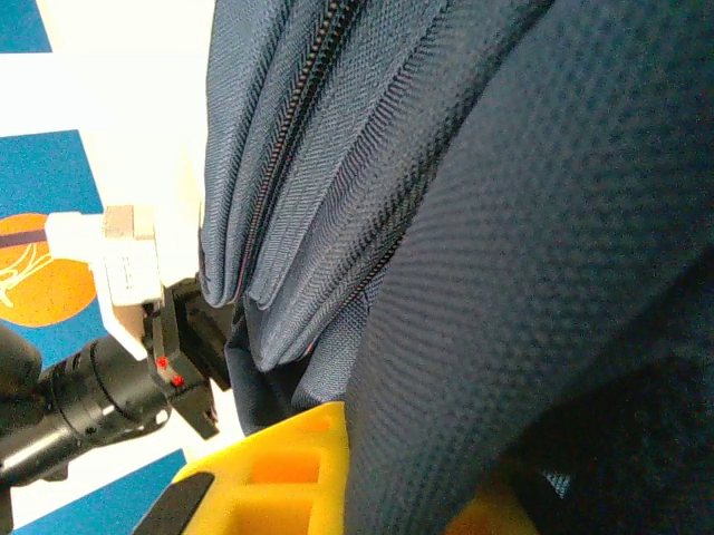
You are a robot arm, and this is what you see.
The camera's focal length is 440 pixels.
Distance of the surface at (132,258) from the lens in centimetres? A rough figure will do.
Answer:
21
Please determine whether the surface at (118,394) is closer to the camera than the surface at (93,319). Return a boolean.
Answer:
true
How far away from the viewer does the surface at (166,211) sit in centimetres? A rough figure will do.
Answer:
71
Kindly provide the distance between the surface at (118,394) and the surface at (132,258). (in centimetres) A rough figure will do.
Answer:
9
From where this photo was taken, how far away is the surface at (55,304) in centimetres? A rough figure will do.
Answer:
63
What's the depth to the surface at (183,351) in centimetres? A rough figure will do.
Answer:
23
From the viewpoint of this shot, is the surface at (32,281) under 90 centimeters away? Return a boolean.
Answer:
true
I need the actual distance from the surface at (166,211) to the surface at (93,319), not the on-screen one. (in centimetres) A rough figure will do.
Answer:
20
